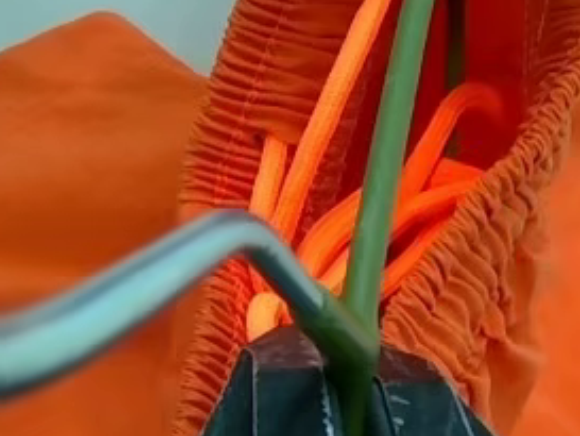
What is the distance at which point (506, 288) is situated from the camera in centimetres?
13.5

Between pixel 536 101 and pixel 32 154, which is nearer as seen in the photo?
pixel 536 101

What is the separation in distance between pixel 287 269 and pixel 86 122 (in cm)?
21.4

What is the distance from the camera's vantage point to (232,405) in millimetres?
74

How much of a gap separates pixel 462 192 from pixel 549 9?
0.040 metres

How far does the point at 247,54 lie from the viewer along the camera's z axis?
14.6 centimetres

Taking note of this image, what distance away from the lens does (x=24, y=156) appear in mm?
266

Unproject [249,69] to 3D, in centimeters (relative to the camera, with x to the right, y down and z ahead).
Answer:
(-0.7, -2.5, 14.6)

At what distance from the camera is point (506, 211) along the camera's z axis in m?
0.122

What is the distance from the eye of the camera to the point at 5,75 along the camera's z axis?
28.8cm

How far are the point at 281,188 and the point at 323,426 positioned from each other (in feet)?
0.212

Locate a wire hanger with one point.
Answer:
(408, 75)

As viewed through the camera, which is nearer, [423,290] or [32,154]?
[423,290]

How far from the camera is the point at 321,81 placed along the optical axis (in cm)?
14.3

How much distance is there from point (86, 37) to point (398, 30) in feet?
0.669

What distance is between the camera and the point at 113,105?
0.928ft

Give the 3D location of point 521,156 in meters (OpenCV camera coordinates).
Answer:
(0.033, -0.009, 0.122)
